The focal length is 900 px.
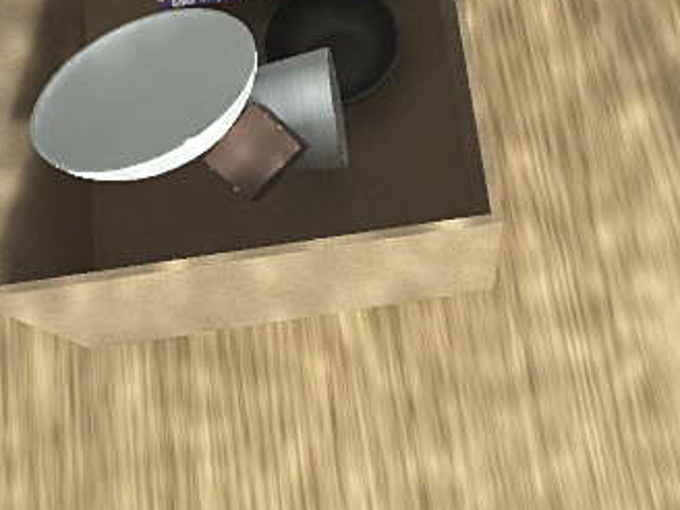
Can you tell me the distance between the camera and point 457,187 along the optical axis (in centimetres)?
68.2

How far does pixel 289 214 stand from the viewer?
2.279 ft

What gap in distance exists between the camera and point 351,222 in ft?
2.252

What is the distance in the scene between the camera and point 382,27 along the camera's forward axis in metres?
0.708

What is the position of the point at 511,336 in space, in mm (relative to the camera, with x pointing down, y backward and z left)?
(60, -650, -125)

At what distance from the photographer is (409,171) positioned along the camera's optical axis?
691 millimetres

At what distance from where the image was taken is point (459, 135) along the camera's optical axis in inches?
27.30

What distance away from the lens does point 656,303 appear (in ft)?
2.105

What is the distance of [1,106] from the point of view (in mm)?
588

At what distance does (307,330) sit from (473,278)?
133 mm

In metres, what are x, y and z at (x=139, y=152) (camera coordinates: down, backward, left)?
(-0.066, -0.593, 0.127)

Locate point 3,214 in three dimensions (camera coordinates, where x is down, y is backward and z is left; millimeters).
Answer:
(-25, -570, 201)

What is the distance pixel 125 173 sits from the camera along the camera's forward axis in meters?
0.537
